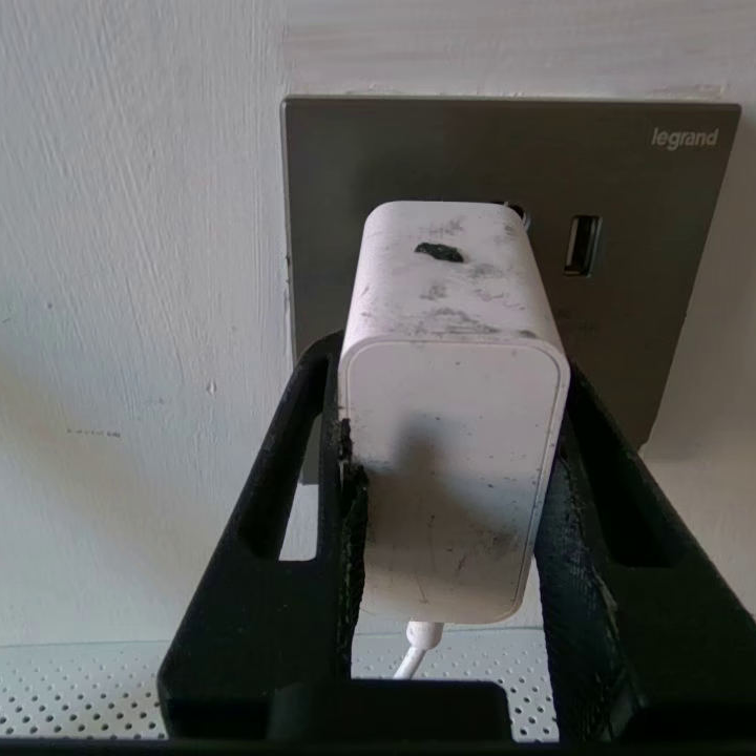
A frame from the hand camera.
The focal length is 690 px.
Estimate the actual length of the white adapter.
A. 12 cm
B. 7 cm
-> B. 7 cm
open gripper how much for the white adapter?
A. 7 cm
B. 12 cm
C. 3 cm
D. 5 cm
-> C. 3 cm
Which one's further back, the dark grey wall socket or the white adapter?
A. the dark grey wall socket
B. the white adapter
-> A. the dark grey wall socket
